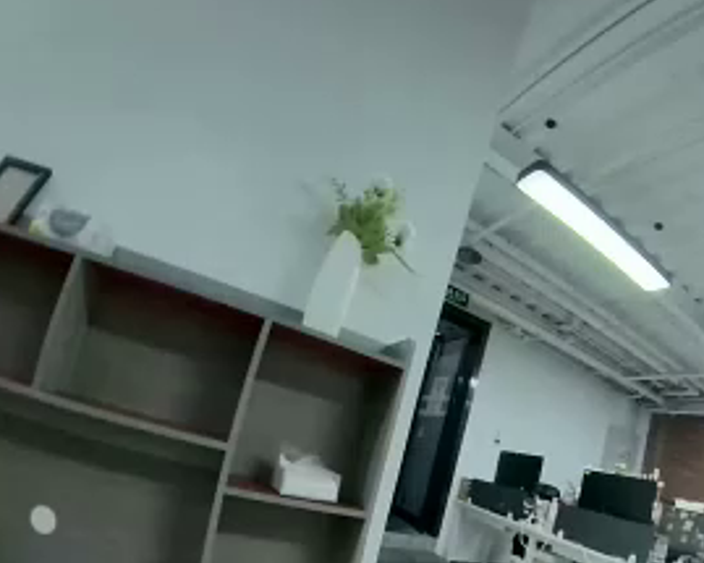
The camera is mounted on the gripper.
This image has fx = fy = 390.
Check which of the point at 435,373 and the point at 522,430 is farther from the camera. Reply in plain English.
I'd go with the point at 435,373.
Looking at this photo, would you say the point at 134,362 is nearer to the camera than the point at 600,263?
yes
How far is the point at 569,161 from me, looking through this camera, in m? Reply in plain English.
Its depth is about 2.06 m.
